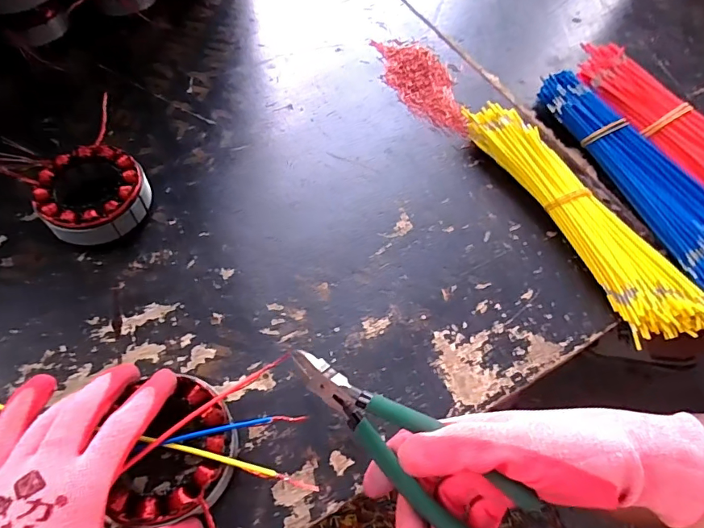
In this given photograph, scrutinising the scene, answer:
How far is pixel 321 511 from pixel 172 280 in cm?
20.8

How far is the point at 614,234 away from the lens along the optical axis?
397mm

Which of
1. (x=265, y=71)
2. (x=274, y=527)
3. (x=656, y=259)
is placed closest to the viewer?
(x=274, y=527)

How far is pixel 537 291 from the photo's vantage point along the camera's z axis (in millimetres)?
390

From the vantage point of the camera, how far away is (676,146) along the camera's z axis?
1.505 ft

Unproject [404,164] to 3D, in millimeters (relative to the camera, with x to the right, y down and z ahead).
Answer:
(50, -98, 451)

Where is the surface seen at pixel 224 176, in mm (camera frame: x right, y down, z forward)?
(-122, -83, 426)

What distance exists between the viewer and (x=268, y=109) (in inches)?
18.65

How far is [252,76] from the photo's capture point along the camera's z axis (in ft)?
1.633

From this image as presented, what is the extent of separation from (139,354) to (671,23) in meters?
0.723

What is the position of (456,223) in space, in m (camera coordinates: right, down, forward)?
(0.093, -0.037, 0.420)

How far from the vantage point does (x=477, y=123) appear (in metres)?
0.451

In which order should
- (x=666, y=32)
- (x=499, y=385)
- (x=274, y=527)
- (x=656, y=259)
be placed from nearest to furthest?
(x=274, y=527) → (x=499, y=385) → (x=656, y=259) → (x=666, y=32)

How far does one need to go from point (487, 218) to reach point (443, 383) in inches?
6.40

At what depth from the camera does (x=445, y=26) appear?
0.560 m

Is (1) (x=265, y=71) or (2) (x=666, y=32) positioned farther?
(2) (x=666, y=32)

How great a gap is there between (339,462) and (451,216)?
0.766 ft

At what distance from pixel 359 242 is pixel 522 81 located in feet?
0.922

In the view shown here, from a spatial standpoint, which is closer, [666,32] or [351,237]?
[351,237]

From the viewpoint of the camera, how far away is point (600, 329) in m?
0.376

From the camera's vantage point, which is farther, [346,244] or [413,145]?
[413,145]

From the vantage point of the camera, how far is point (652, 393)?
3.143 ft

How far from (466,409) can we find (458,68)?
380 millimetres
